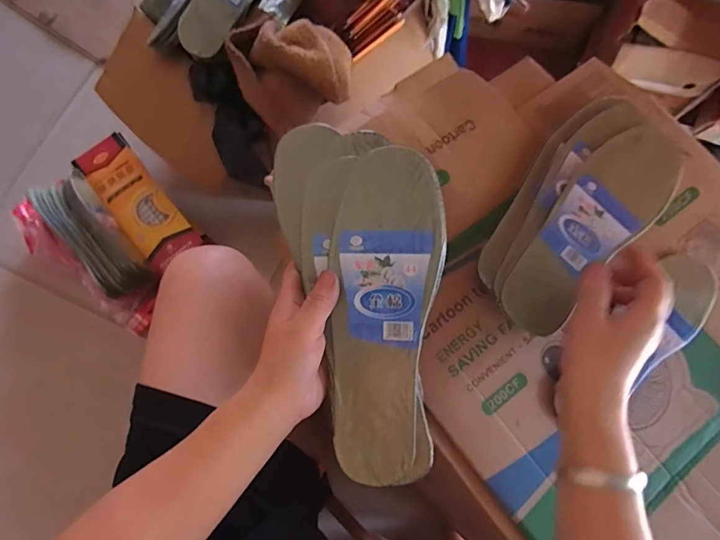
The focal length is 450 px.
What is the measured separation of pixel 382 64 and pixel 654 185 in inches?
19.76

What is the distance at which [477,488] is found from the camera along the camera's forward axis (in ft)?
1.305

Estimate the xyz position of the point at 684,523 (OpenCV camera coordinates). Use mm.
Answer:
(281, 221, 402)

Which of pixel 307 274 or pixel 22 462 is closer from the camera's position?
pixel 307 274

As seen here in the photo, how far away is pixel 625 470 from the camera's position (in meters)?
0.316

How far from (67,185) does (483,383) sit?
78.1cm

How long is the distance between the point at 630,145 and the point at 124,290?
0.765 meters

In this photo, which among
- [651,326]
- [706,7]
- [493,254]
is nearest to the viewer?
[651,326]

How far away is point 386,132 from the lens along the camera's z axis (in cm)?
45.3

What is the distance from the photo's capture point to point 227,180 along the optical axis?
26.77 inches

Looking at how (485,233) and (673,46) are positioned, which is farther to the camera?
(673,46)

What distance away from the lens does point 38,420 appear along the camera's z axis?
86.0 cm

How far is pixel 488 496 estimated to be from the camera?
0.394m

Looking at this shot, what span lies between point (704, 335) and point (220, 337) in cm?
49.4

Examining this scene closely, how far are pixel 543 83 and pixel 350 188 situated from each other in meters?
0.298

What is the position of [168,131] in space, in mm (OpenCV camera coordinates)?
(-331, -238, 757)

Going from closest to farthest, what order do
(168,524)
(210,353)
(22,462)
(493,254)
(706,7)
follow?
(168,524), (493,254), (210,353), (706,7), (22,462)

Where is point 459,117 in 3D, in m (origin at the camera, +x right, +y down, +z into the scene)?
(0.102, -0.158, 0.478)

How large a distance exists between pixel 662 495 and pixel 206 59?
2.403 ft

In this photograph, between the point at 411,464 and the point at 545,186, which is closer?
the point at 411,464

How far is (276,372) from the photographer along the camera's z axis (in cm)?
32.3

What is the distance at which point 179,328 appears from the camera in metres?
0.484

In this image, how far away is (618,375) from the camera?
331 millimetres
